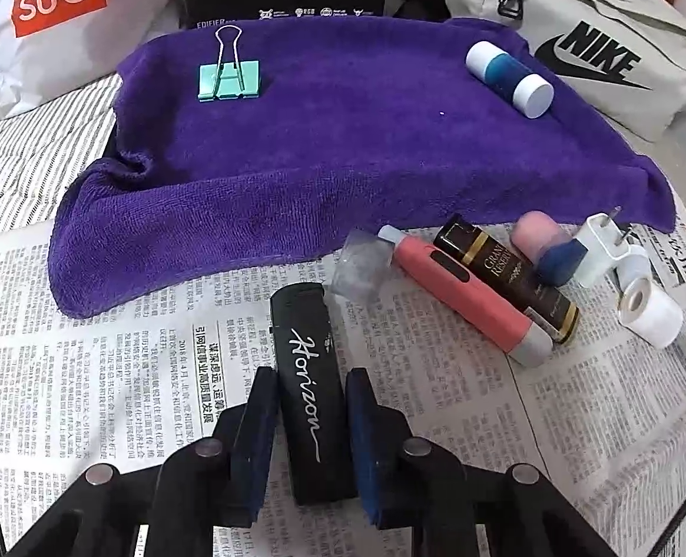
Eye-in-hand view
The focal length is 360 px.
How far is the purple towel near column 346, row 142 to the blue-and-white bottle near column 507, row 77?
approx. 15.9 cm
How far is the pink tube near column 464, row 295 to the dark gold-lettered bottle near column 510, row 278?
approx. 2.8 cm
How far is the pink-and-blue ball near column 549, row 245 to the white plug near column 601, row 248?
approx. 3.3 cm
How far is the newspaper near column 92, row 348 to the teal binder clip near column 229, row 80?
approx. 18.8 cm
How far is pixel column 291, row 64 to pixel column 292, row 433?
approx. 26.2 cm
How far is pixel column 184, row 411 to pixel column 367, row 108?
approx. 20.4 cm
